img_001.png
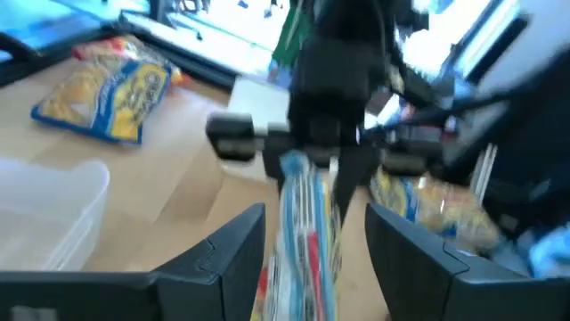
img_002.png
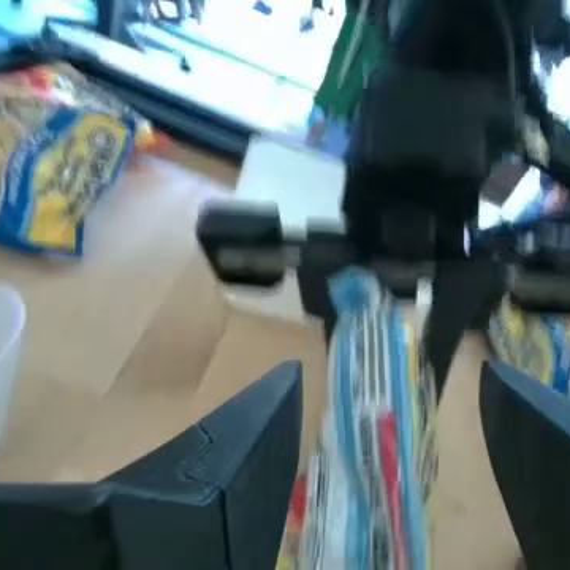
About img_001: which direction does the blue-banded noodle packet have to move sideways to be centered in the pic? right
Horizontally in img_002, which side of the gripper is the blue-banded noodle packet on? left
